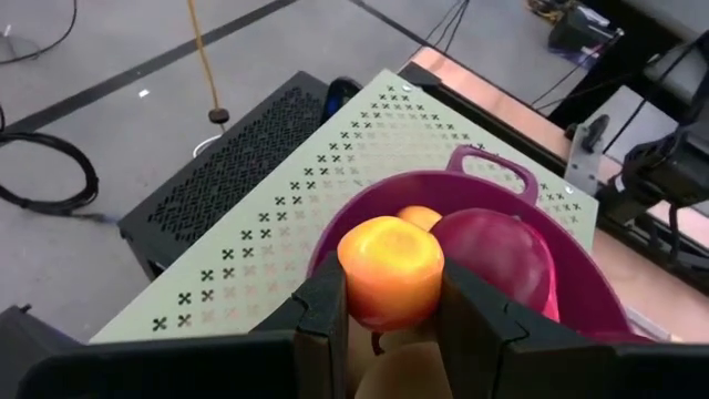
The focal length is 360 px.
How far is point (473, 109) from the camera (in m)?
0.572
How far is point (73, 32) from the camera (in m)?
1.514
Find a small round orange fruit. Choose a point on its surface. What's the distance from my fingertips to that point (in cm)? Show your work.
Where the fingertips would meet: pixel (390, 265), depth ≈ 11.0 cm
Small round orange fruit: pixel (390, 253), depth ≈ 9.2 cm
Ahead = object depth - fingertip depth = 9.2 - 11.0 = -1.8 cm
Right of the fingertips ≈ -0.2 cm
Down from the fingertips ≈ -0.6 cm
Straight-line distance = √(ahead² + right² + down²) = √((-1.8)² + (-0.2)² + (-0.6)²) = 1.9 cm
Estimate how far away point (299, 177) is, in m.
0.235
